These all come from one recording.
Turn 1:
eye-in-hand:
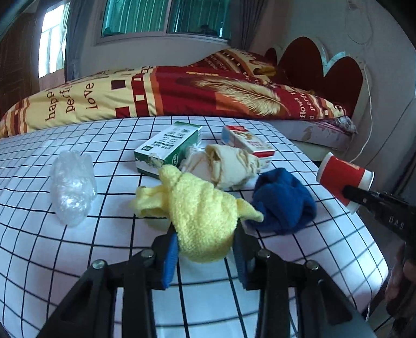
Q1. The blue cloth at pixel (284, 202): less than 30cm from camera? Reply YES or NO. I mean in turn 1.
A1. YES

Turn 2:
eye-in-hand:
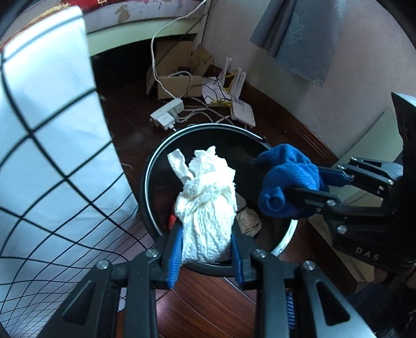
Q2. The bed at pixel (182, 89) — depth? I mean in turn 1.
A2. Approx. 44.7cm

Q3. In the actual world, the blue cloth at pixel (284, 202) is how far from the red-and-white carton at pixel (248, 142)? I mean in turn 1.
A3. Approx. 14.5cm

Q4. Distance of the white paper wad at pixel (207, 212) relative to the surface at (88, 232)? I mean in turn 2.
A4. Approx. 12.6cm

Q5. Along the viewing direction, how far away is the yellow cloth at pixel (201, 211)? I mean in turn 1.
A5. Approx. 10.3cm

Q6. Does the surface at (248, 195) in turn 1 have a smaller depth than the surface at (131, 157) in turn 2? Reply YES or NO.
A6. YES

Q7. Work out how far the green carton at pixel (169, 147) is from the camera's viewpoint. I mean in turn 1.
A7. Approx. 22.9cm

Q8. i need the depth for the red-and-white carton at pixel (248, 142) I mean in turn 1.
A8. Approx. 27.3cm

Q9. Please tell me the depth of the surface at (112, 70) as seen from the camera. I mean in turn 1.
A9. Approx. 130.1cm

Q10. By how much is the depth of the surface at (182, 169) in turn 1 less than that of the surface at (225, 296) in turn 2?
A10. 12.2cm

